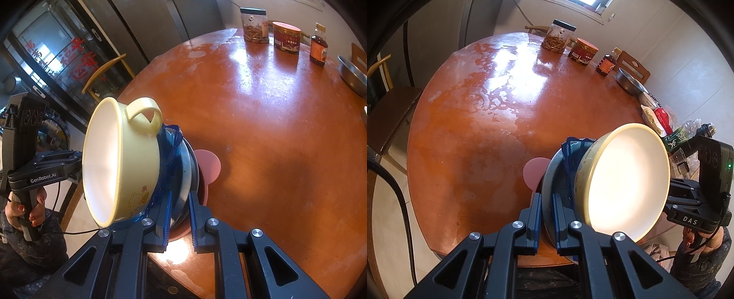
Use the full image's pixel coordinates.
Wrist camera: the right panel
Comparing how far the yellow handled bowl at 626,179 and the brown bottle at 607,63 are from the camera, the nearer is the yellow handled bowl.
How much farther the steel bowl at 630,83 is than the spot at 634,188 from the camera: 35.1 cm.
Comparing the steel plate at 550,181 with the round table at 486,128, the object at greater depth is the round table.
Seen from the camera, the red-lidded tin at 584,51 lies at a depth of 41.9 cm.
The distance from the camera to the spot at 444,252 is 10.8 cm.
